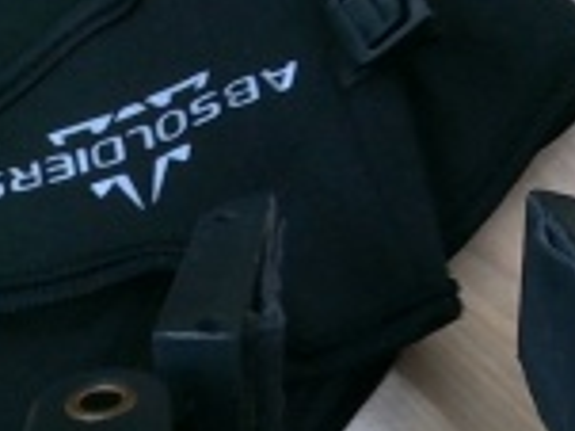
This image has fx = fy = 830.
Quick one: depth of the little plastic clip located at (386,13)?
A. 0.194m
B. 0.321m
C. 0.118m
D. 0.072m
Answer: C.
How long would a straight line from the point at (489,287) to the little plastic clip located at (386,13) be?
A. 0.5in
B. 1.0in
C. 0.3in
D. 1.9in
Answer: D.
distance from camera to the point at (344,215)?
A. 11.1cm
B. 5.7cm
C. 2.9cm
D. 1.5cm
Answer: A.
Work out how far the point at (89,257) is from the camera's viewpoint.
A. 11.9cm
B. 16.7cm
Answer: A.
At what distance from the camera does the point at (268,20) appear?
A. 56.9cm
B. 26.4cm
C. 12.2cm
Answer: C.
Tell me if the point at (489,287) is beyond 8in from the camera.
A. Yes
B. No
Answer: B.
